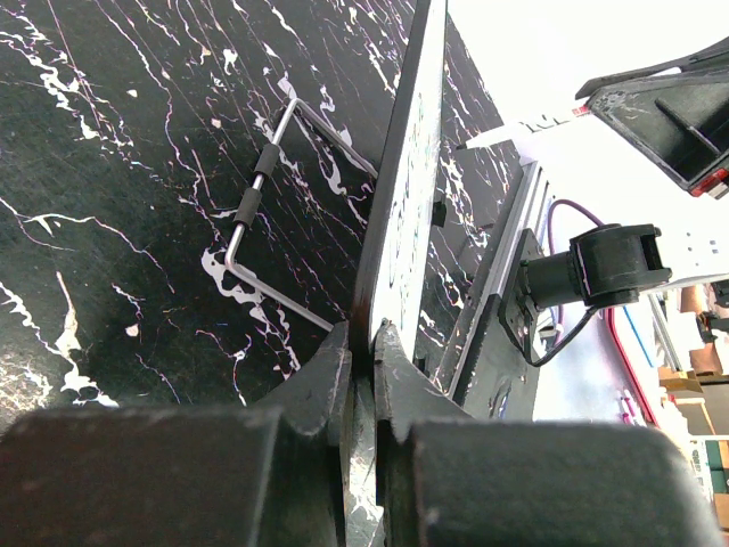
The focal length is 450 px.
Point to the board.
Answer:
(404, 194)

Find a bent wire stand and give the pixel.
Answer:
(256, 194)

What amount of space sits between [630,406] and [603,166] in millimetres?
440

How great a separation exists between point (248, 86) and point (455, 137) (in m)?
0.305

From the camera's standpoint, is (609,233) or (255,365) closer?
(255,365)

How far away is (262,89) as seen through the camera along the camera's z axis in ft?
1.005

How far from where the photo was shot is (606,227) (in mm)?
481

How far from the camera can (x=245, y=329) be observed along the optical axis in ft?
0.814

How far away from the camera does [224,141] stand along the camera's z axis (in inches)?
10.63

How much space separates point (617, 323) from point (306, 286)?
0.802 metres

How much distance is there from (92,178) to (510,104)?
67.8 cm

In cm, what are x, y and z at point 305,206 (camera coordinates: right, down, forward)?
(-4.2, -4.9, 30.9)

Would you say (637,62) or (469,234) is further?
(637,62)

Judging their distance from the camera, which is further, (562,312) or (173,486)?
(562,312)

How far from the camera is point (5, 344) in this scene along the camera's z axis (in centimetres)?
16.7

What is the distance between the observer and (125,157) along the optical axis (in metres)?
0.220

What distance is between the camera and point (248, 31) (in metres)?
0.310

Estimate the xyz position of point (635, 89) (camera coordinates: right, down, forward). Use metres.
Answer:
(0.147, -0.103, 0.241)

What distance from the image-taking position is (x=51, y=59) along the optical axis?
0.674 ft
